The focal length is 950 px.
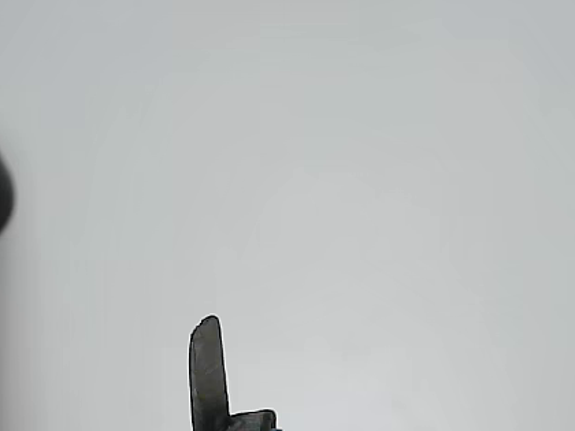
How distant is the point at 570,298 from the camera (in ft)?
0.994

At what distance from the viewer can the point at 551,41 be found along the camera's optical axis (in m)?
0.354

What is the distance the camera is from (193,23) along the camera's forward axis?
14.33 inches

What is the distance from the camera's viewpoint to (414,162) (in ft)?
1.082

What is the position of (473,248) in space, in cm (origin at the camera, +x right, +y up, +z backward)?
(6.2, -1.1, -31.3)

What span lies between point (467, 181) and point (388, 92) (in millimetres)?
46

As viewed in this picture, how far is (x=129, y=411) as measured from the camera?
0.290 m

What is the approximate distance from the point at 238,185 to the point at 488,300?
0.094 metres

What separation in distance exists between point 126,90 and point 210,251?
0.252 feet

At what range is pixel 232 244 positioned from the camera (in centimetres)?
31.7

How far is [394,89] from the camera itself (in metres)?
0.345

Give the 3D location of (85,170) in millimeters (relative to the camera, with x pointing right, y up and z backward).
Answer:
(-73, 17, -332)

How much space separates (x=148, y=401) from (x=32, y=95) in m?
0.134

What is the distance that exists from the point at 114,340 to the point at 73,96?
0.335 feet

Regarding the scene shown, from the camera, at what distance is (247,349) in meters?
0.299

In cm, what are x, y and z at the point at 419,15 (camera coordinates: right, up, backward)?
(5.1, 7.9, -36.2)

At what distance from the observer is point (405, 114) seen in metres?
0.339

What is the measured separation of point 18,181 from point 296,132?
10.4 centimetres
